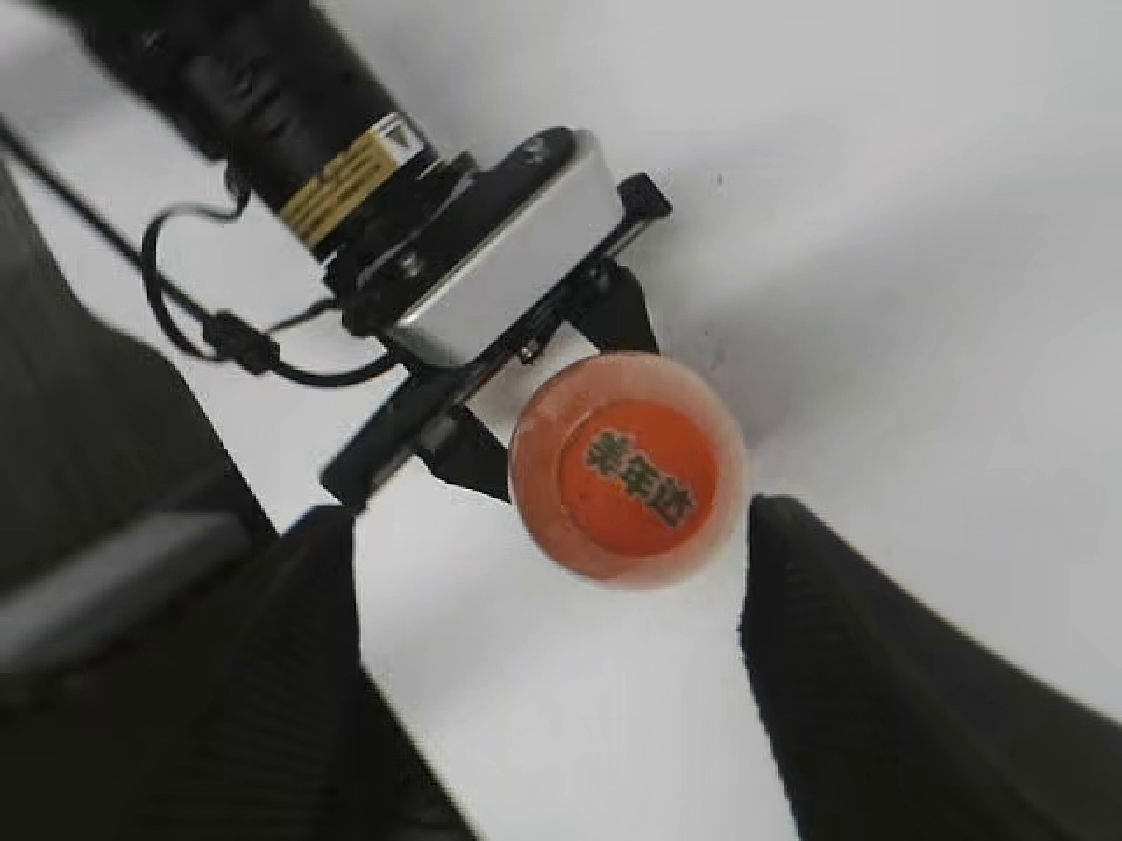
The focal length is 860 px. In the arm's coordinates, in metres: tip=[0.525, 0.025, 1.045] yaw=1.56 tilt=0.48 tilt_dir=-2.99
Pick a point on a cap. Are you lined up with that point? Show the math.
Cap: pixel (632, 463)
Where the gripper would land: (570, 532)
Offset right in the image ≈ 0.012 m
Offset up in the image ≈ 0.014 m
Image right, in the arm's axes = (cos(yaw), sin(yaw)) = (cos(1.56), sin(1.56)) = (0.011, 1.000)
Image up, in the arm's axes = (-sin(yaw), cos(yaw)) = (-1.000, 0.011)
Move = offset right × image right + offset up × image up = 0.012 × (0.011, 1.000) + 0.014 × (-1.000, 0.011) = (-0.014, 0.012) m
Goal = tip + move = (0.525, 0.025) + (-0.014, 0.012) = (0.511, 0.037) m
Distance to move = √((-0.014)² + 0.012²) = 0.018 m
Lined up (within 0.02 m)? 0.018 < 0.02, so yes
